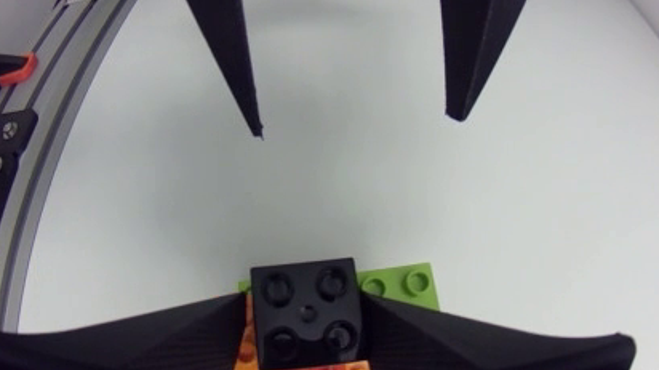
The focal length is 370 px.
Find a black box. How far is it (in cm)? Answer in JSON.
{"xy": [309, 330], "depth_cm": 12.8}
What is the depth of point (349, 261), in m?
0.139
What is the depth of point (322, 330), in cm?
12.8
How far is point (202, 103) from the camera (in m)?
0.257
